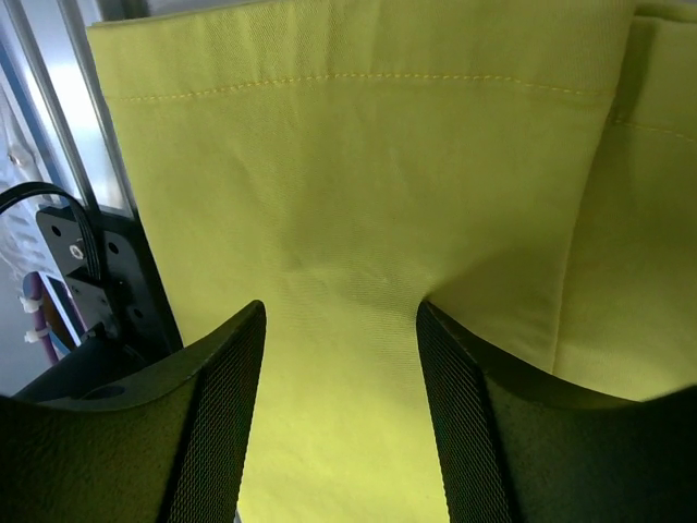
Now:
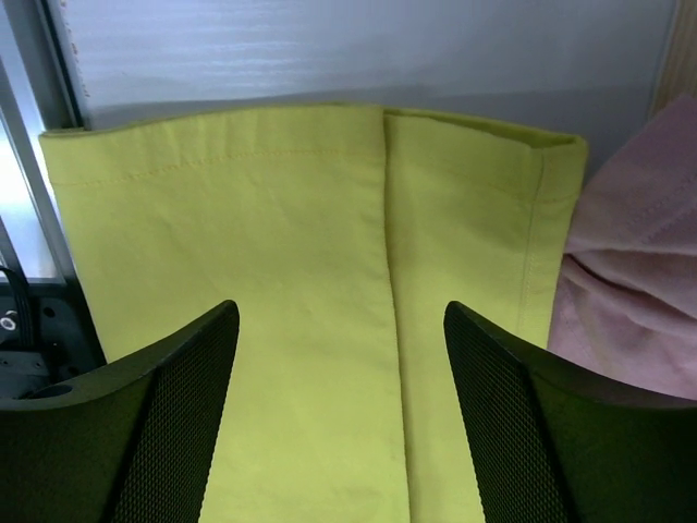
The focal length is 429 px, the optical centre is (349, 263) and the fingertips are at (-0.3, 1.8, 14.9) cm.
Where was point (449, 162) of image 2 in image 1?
out of view
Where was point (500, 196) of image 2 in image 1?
out of view
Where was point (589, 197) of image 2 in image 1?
out of view
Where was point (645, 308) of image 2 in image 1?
out of view
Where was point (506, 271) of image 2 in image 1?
out of view
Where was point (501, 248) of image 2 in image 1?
out of view
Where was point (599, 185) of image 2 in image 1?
out of view
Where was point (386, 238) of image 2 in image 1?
[573, 235]
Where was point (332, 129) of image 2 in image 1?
[513, 35]
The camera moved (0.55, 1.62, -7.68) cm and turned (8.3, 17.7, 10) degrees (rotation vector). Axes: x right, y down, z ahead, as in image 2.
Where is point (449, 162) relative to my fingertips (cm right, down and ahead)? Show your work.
Same point in image 1: out of view, so can't triangulate
Depth ≈ 17.1 cm
Right of the camera = (x − centre x) × depth ÷ focal length = (449 − 349) × 17.1 ÷ 429 = 4.0 cm
Down from the camera = (y − centre y) × depth ÷ focal length = (162 − 263) × 17.1 ÷ 429 = -4.0 cm
Offset = (right, down, depth) − fingertips = (4.0, -4.0, 17.1) − (-0.3, 1.8, 14.9) = (4.3, -5.8, 2.2) cm
If I closed now, would that point be between the fingertips? no
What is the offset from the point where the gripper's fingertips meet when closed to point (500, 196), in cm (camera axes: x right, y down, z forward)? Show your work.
Same point in image 1: out of view, so can't triangulate
Depth ≈ 16.8 cm
Right of the camera = (x − centre x) × depth ÷ focal length = (500 − 349) × 16.8 ÷ 429 = 5.9 cm
Down from the camera = (y − centre y) × depth ÷ focal length = (196 − 263) × 16.8 ÷ 429 = -2.6 cm
Offset = (right, down, depth) − fingertips = (5.9, -2.6, 16.8) − (-0.3, 1.8, 14.9) = (6.2, -4.4, 1.9) cm
If I closed now, would that point be between the fingertips? no
